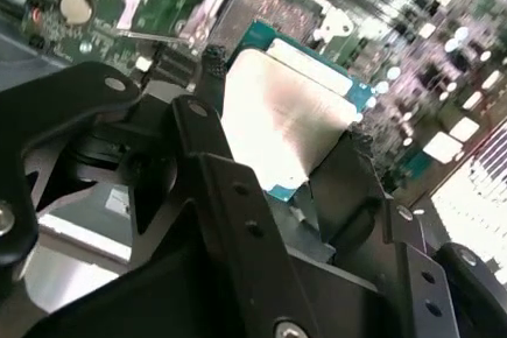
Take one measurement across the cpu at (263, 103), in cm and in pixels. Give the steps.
Actual size ≈ 4.1 cm
Endpoints: (226, 78), (331, 148)
Size in the image = √((331 − 226)² + (148 − 78)²) = 126 px
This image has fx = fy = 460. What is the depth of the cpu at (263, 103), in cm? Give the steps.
Depth = focal length × actual size / size in the image = 460 × 4.1 / 126 = 15.0 cm
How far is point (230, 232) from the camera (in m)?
0.074
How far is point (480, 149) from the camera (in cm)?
31.7
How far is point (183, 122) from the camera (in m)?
0.101
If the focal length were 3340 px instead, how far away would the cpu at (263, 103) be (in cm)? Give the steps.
Depth = focal length × actual size / size in the image = 3340 × 4.1 / 126 = 108.7 cm
